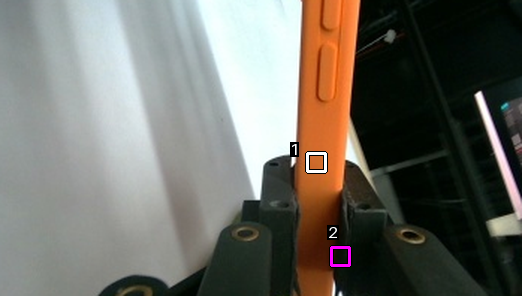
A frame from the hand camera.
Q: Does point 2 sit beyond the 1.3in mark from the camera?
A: yes
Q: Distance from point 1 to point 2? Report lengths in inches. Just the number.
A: 0.9
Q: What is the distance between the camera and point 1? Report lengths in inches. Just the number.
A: 3.0
